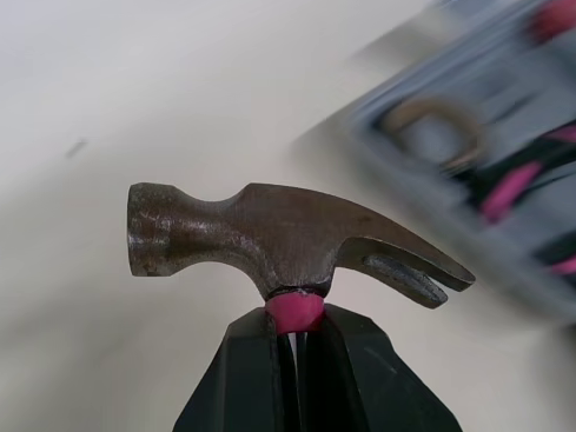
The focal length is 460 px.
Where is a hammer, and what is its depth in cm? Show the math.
Pixel: (273, 241)
Edge pixels: (129, 242), (473, 282)
Apparent size = sqrt((473 - 129)^2 + (282 - 242)^2) = 346 px
Actual size: about 7.6 cm
Distance = focal length * actual size / apparent size = 460 * 7.6 / 346 = 10.1 cm
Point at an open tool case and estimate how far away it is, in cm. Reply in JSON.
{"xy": [516, 168], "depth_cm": 17.3}
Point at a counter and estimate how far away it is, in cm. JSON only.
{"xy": [26, 345], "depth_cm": 16.4}
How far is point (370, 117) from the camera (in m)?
0.192
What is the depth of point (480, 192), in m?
0.170
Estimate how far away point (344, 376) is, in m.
0.070
